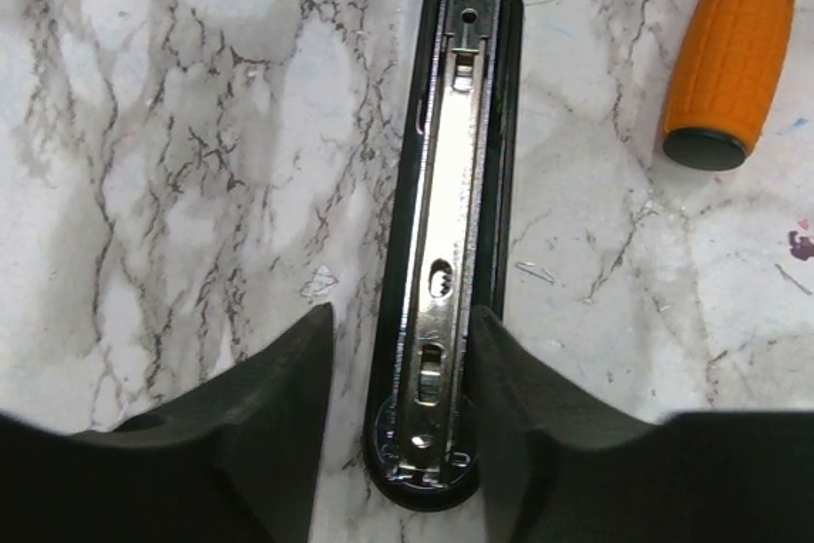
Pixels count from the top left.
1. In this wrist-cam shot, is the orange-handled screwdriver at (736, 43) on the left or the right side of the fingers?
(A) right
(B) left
A
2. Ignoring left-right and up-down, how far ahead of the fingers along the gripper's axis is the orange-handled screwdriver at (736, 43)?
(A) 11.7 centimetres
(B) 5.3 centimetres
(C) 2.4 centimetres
B
